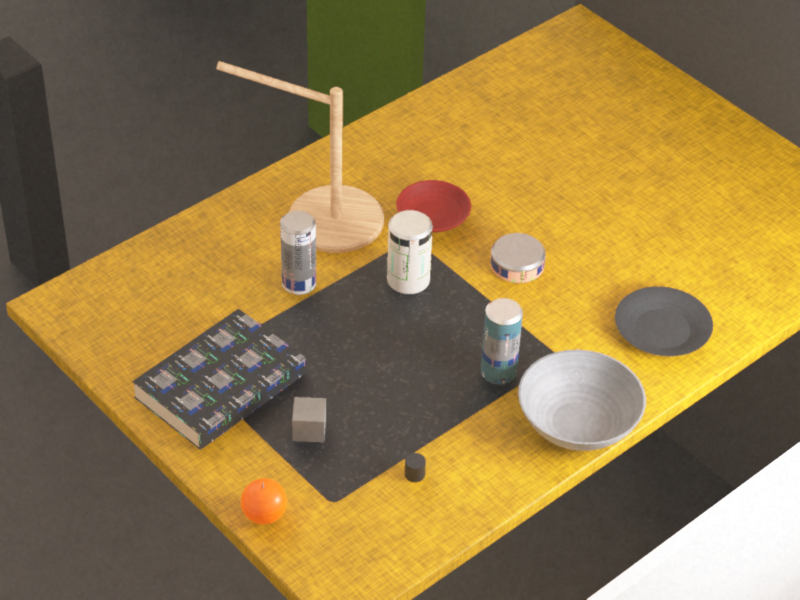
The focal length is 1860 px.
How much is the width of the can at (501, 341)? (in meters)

approx. 0.05 m

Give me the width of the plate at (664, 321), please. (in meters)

approx. 0.15 m

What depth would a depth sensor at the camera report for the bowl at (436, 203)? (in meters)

approx. 3.01 m

